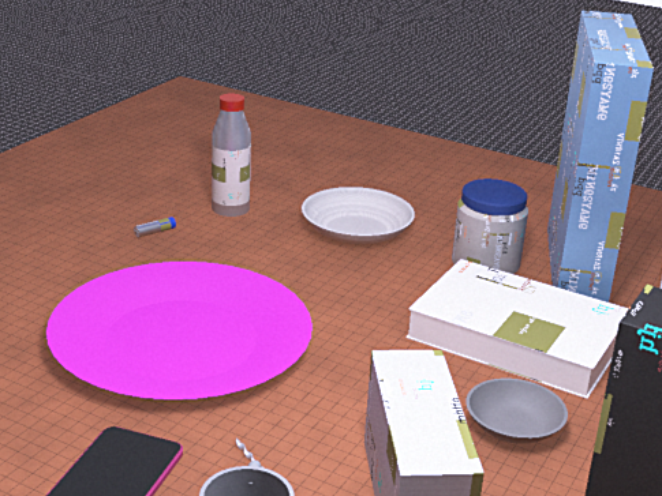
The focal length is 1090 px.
depth check: the jar located at (490, 225) beyond the box located at (655, 423)?
yes
How far into the scene is the plate located at (179, 330), counting from the camera, in centimeters?
111.4 centimetres
Checking: how far is the bowl located at (516, 410) from my camera right now, in centimeters?
101.9 centimetres
What's the distance from my viewpoint to the spot at (183, 158), in centimeters?
152.3 centimetres
Find the distance between the spot at (258, 143) and the camera. [centimeters]
158.7 centimetres
Find the distance between the spot at (128, 371) and the camera. [centimeters]
104.3 centimetres
Guess how far the spot at (163, 337) is from the lens. [centimeters]
110.1 centimetres
